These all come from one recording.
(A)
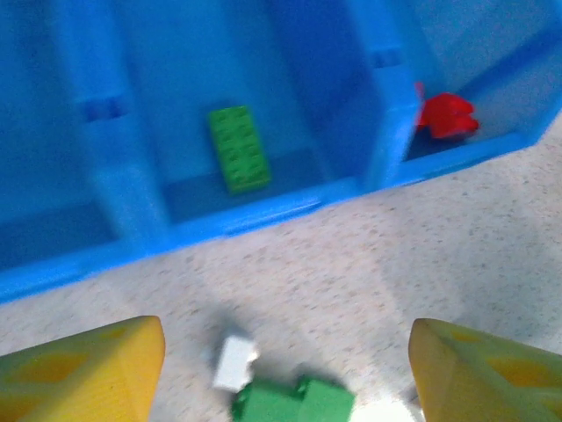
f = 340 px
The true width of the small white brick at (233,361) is 22 mm.
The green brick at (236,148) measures 34 mm across.
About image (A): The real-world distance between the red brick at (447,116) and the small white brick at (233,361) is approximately 245 mm.
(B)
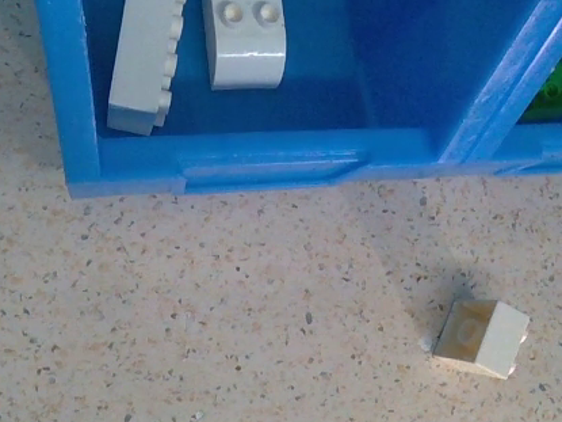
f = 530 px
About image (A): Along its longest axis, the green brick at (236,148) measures 66 mm.
